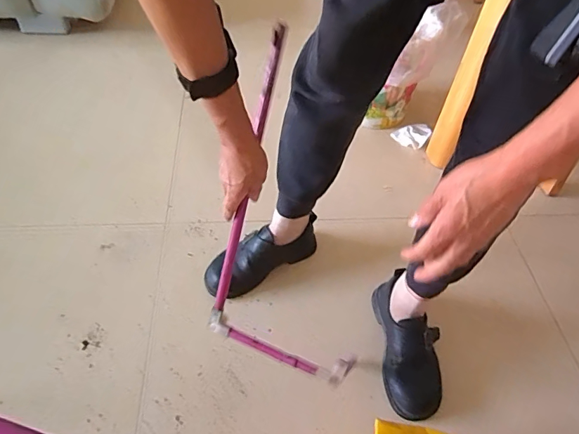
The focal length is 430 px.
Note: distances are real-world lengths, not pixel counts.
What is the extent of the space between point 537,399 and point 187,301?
0.70 meters

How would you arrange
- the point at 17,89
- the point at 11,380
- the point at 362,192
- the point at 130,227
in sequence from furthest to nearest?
the point at 17,89 > the point at 362,192 > the point at 130,227 > the point at 11,380

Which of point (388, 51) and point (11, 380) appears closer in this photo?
point (388, 51)

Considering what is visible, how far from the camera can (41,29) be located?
4.992ft

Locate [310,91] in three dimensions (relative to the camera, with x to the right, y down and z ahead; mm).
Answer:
(29, -177, 604)

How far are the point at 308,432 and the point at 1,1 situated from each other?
160.7 centimetres

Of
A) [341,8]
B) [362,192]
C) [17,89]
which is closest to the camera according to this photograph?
[341,8]

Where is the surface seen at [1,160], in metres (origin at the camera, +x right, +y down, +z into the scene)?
(-0.998, -0.196, 1.480)

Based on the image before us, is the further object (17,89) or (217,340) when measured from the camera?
(17,89)

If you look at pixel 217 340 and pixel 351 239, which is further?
pixel 351 239

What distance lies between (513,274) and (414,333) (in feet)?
1.06

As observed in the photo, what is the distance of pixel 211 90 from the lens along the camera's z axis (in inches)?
16.61

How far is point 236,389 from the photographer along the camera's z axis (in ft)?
2.49

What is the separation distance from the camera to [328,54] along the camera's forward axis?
1.875 ft

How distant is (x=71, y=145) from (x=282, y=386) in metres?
1.28

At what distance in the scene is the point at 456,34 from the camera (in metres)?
1.16

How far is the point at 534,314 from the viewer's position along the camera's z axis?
2.969 feet

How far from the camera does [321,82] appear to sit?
1.936 feet

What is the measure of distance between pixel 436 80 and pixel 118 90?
117.0 centimetres

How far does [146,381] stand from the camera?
29.91 inches

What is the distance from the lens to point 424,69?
1119mm

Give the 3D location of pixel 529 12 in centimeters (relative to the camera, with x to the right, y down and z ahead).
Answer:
(24.2, -20.6, 43.1)

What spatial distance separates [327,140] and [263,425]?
0.49 m
